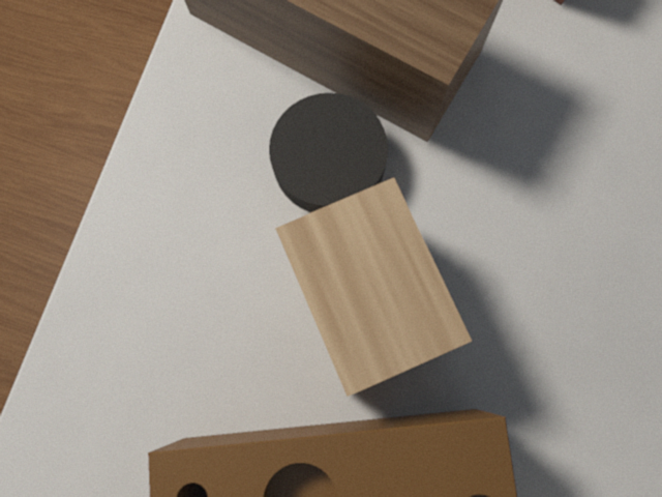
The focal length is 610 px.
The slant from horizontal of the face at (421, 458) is 0°.
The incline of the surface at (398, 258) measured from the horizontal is 0°.
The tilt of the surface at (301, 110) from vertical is 90°.
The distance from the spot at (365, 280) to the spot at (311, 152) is 3 inches.
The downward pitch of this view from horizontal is 78°.
